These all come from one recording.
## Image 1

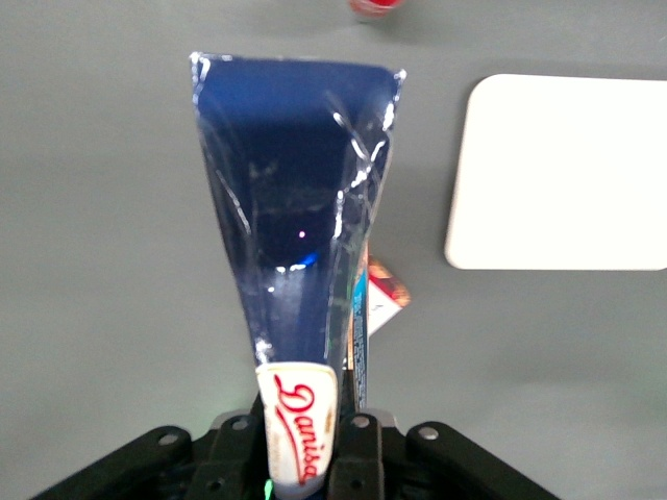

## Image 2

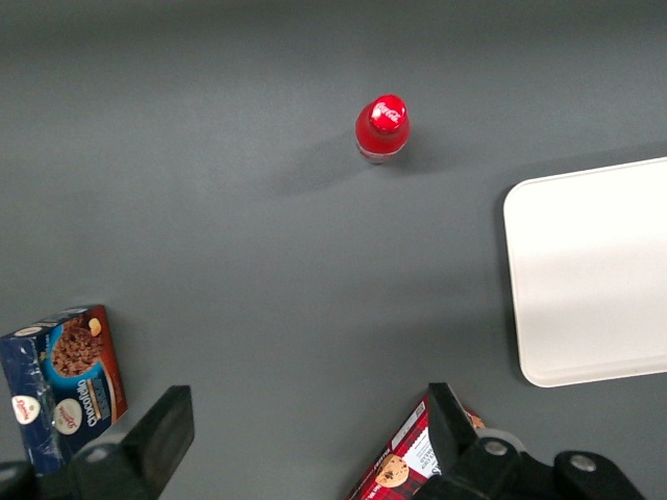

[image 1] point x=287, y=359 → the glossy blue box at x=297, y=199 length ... 36 millimeters
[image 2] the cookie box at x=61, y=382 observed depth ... 459 millimeters
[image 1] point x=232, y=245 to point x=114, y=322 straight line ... 568 millimeters
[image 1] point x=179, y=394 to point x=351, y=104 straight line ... 638 millimeters
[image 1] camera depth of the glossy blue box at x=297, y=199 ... 90 millimeters
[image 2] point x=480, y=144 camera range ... 491 millimeters
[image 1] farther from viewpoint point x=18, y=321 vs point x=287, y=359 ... Point x=18, y=321
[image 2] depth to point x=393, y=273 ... 518 millimeters
